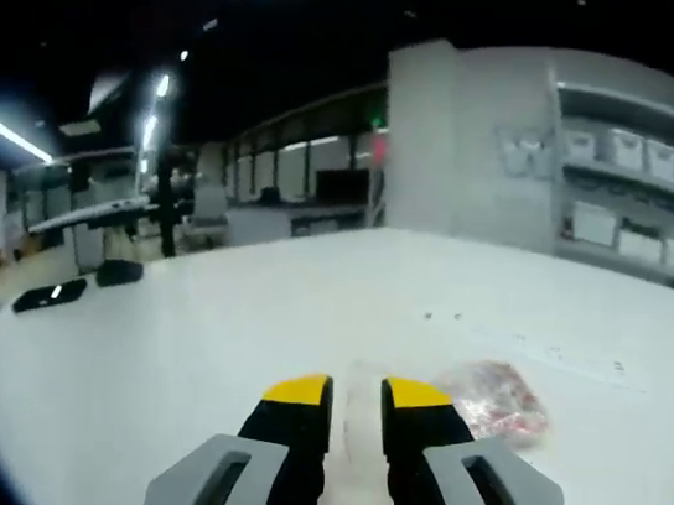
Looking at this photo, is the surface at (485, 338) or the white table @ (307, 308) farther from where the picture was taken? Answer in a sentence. Of the two, the surface at (485, 338) and the white table @ (307, 308), the farther is the white table @ (307, 308).
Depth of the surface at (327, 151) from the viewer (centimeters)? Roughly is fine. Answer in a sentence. The camera is separated from the surface at (327, 151) by 380 centimeters.
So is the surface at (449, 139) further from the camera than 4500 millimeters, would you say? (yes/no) No.
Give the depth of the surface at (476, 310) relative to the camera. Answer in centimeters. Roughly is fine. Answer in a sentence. The range from the camera to the surface at (476, 310) is 29 centimeters.
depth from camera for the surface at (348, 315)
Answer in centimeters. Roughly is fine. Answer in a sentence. In this image, the depth of the surface at (348, 315) is roughly 29 centimeters.
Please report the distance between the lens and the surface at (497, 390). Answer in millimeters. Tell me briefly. The surface at (497, 390) sits 120 millimeters from the camera.
